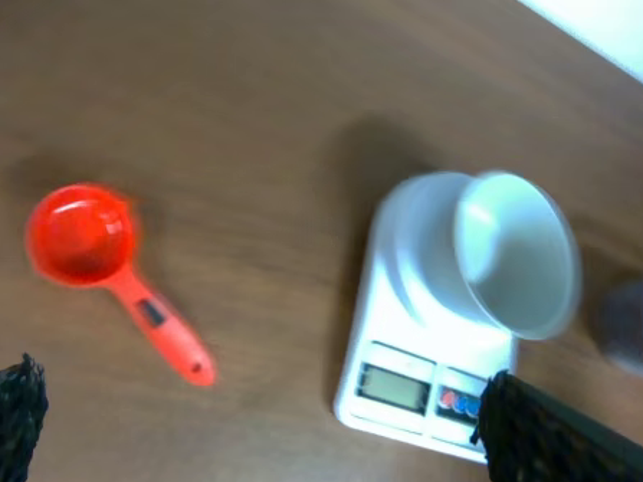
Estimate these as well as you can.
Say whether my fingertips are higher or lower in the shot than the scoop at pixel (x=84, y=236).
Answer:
lower
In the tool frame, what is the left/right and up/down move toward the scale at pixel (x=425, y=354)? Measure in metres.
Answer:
0.118 m right, 0.170 m down
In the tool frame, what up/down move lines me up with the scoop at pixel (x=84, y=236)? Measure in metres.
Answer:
0.056 m down
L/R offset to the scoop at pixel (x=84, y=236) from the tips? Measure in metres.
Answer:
0.113 m left
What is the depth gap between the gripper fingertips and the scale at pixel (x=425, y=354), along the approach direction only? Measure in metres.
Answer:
0.209 m
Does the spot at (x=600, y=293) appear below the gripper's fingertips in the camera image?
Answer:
no
